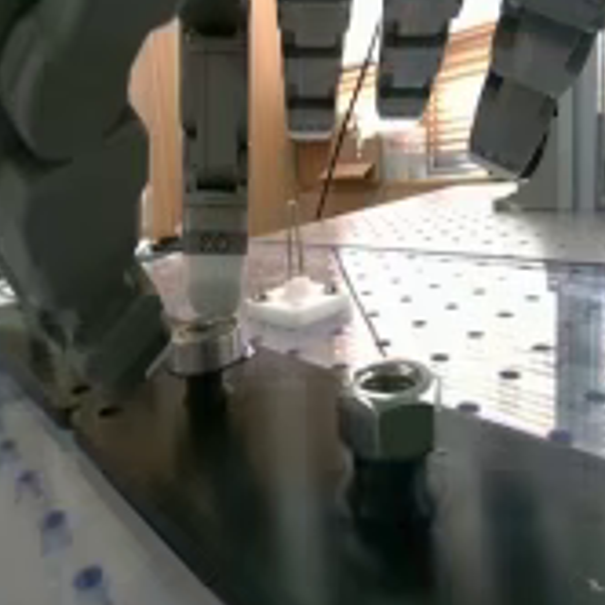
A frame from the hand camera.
Q1. What's the camera depth reading for the hex nut near (391, 410) in inches?
A1. 3.5 inches

Q2. What's the distance to the bearing near (205, 351) from the camera position in inches?
A2. 5.5 inches

Q3. Point (304, 420) — depth in inches?
A3. 5.2 inches

Q4. Please report the distance between the lens and point (519, 410). Use inches.
A4. 5.4 inches

Q5. Is point (428, 501) at less than 1.7 inches from the camera?
A5. No

